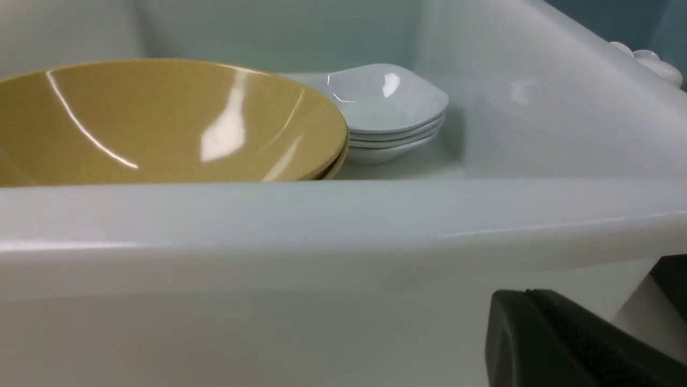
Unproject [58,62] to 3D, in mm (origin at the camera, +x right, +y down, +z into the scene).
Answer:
(-232, -110, 393)

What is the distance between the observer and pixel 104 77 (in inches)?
13.19

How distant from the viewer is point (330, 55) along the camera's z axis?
578 millimetres

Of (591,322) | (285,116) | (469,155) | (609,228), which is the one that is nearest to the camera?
(591,322)

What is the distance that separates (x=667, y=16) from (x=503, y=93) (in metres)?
0.347

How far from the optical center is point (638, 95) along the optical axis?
21.4 cm

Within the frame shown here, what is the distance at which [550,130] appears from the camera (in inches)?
11.03

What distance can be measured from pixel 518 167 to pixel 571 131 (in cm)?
6.3

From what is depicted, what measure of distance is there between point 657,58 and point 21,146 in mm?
625

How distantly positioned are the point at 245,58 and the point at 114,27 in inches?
5.55

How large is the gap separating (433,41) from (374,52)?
0.080 metres

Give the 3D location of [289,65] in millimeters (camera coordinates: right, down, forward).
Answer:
(-68, -161, 581)

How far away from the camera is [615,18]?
0.556 metres

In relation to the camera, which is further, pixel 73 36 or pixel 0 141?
pixel 73 36

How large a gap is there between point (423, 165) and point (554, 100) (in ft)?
0.516

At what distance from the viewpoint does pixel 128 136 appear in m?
0.340

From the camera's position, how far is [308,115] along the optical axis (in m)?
0.329

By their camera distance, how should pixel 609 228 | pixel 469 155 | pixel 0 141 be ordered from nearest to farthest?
pixel 609 228, pixel 0 141, pixel 469 155

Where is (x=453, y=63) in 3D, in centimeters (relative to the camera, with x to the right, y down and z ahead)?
(10.2, -12.9, 46.0)

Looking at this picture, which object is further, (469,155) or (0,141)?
(469,155)

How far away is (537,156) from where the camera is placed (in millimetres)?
294

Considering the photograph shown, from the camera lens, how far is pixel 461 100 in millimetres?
436
